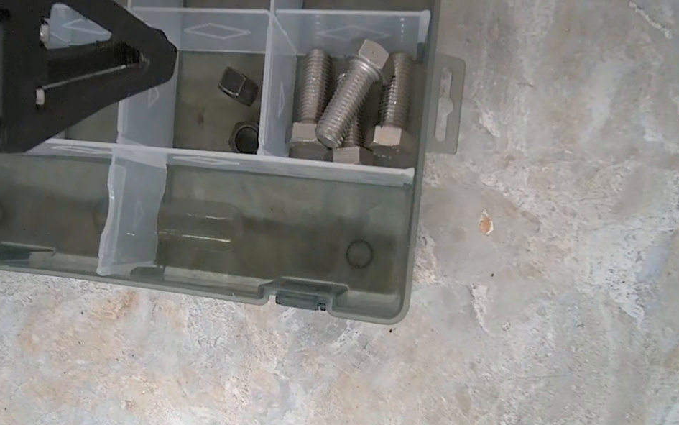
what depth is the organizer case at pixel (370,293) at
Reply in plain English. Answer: The range from the camera to the organizer case at pixel (370,293) is 27.5 cm.
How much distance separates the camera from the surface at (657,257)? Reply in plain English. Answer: The z-distance from the camera to the surface at (657,257) is 25.9 cm.
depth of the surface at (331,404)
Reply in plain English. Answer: The distance between the camera and the surface at (331,404) comes out to 27.6 cm.
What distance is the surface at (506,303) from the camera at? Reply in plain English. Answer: The surface at (506,303) lies at roughly 26.7 cm from the camera.
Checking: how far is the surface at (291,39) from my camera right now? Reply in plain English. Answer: From the viewpoint of this photo, the surface at (291,39) is 26.2 cm away.
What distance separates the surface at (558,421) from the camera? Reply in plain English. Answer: The surface at (558,421) sits 26.0 cm from the camera.
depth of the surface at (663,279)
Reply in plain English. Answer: In camera coordinates, the surface at (663,279) has a depth of 25.8 cm.
